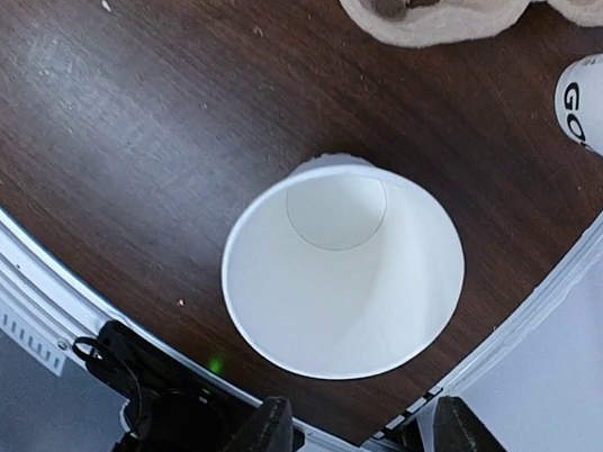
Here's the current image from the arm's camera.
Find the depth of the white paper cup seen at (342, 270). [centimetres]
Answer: 21.8 centimetres
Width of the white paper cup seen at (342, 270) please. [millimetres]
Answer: 88 millimetres
